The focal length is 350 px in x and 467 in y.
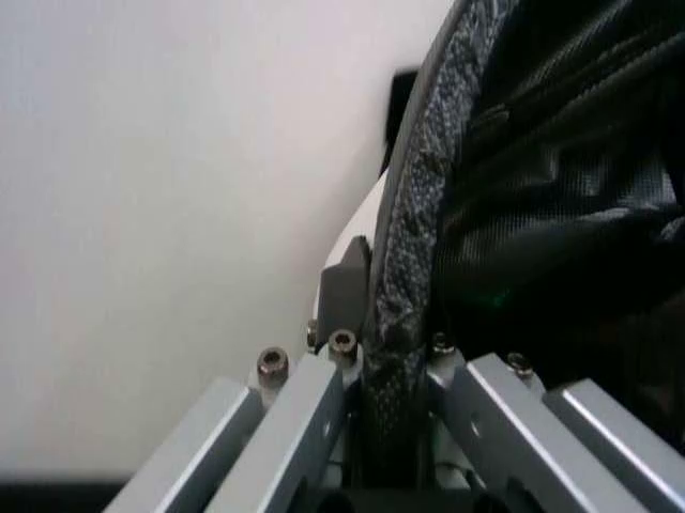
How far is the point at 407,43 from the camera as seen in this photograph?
340 millimetres

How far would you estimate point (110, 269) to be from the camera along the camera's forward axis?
34.2 centimetres

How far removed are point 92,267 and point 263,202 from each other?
17.2 centimetres

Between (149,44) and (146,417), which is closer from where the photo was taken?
(149,44)

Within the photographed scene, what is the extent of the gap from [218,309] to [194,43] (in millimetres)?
200

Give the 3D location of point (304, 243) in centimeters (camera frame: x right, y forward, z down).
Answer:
(-3.8, 38.1, -1.2)

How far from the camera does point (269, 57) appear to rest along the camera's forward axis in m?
0.316

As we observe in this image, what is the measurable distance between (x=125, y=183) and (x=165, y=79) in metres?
0.082

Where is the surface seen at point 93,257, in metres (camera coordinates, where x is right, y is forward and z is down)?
(-0.238, 0.335, -0.001)

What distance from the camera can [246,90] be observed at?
0.321 m

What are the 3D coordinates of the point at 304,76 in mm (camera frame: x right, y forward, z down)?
(-33, 329, -129)

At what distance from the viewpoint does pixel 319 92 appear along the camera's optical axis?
33.6cm

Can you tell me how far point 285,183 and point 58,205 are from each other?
20.6cm

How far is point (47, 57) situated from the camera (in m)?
0.280

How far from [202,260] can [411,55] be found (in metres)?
0.263

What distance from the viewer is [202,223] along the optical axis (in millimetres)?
349

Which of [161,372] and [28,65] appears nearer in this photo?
[28,65]

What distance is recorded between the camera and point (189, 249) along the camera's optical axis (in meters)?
0.354

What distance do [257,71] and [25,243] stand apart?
24.4cm

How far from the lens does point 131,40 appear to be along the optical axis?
0.288m

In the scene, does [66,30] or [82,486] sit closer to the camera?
[66,30]
